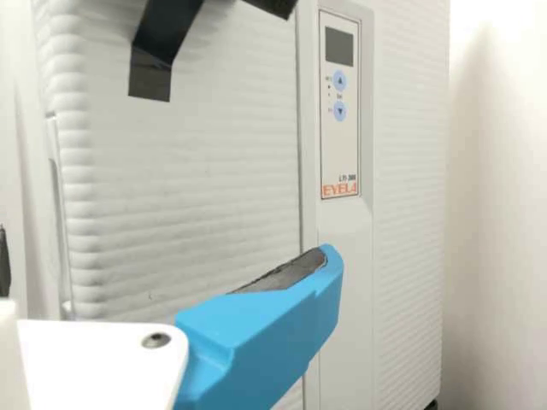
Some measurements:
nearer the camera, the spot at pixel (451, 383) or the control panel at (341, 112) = control panel at (341, 112)
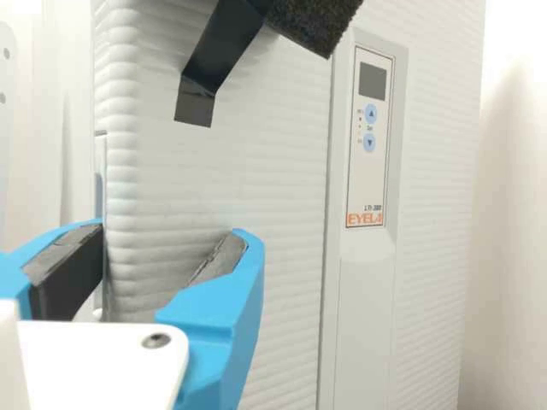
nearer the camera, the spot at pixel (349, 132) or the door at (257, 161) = door at (257, 161)
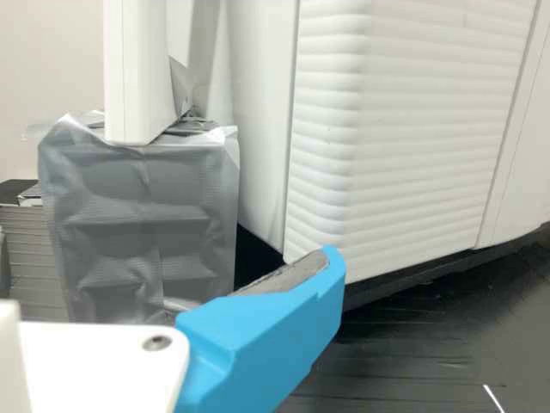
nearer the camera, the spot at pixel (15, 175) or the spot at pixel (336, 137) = spot at pixel (336, 137)
